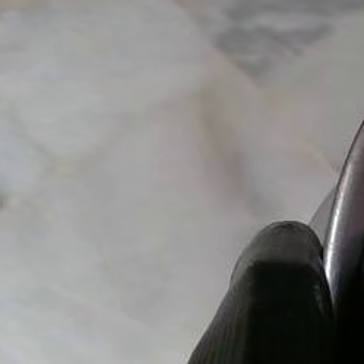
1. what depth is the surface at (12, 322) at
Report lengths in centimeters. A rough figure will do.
Around 71 centimeters
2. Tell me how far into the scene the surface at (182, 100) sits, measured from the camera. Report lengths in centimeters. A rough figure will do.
Around 75 centimeters
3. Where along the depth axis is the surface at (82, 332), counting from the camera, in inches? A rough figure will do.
Around 28 inches
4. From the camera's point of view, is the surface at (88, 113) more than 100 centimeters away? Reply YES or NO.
NO
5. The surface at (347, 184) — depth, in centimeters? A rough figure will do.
Around 8 centimeters
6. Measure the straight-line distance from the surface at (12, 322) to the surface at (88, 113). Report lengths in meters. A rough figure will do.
Around 0.26 meters
